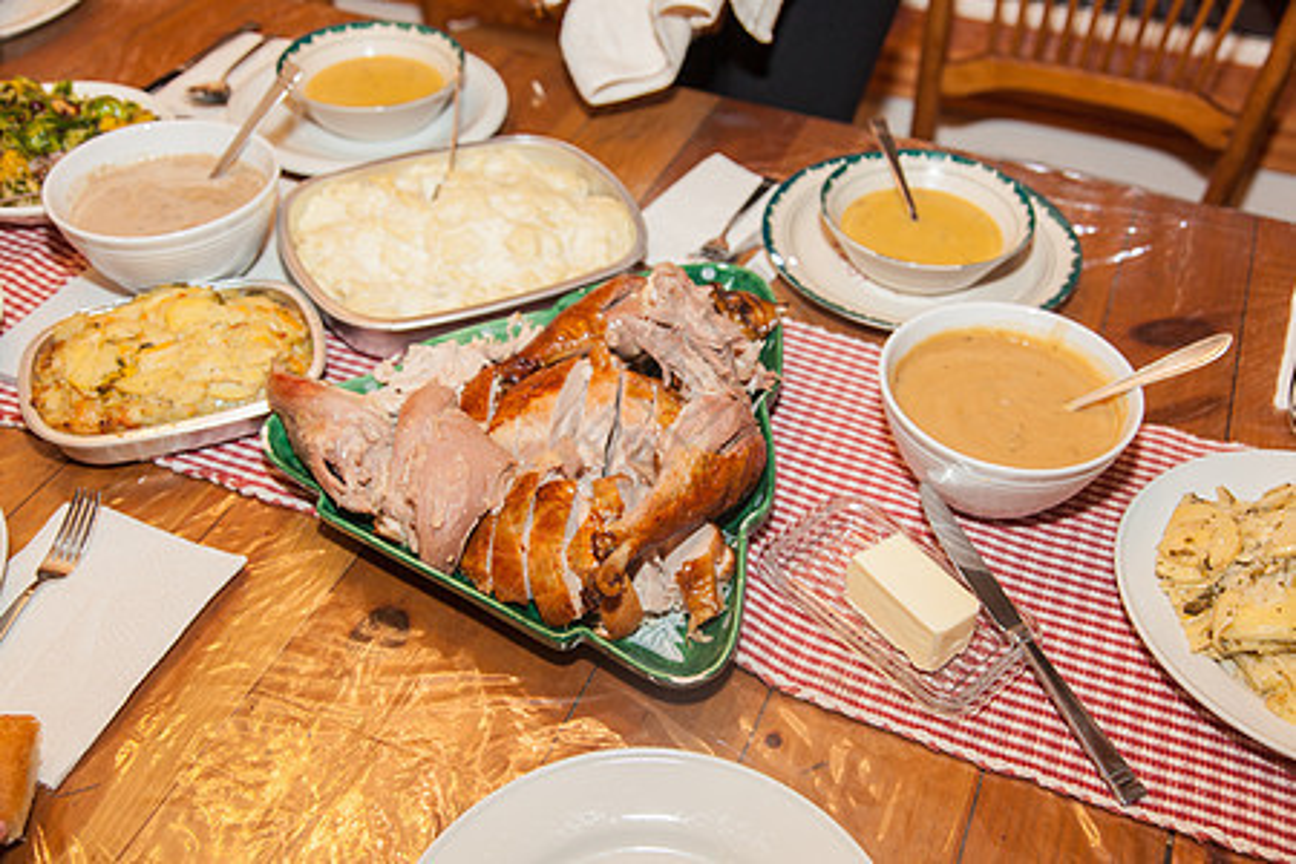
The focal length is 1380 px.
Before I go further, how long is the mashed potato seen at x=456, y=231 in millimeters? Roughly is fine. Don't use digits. two hundred ninety-three millimetres
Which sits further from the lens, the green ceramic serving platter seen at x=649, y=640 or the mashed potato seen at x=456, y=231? the mashed potato
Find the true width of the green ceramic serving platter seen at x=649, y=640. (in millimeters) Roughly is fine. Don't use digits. three hundred twenty-one millimetres
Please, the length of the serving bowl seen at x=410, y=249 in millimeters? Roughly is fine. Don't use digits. three hundred six millimetres
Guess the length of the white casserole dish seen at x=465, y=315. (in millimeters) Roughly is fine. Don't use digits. two hundred seventy-six millimetres
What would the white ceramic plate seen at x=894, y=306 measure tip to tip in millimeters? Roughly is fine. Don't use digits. two hundred seventy-four millimetres
